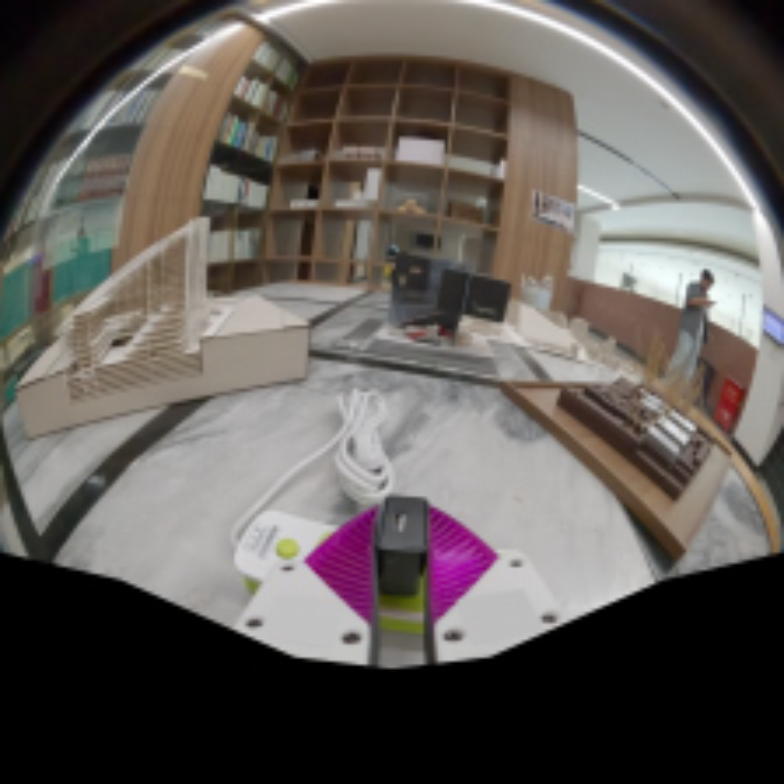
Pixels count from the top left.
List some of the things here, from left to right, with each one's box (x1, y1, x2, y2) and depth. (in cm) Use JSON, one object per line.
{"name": "book", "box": [206, 231, 231, 262], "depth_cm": 192.7}
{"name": "white coiled cable", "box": [231, 388, 392, 546], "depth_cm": 25.4}
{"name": "white power strip", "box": [234, 511, 332, 581], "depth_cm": 17.4}
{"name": "book", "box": [364, 168, 382, 203], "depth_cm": 229.7}
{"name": "black box", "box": [462, 276, 511, 322], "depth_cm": 63.4}

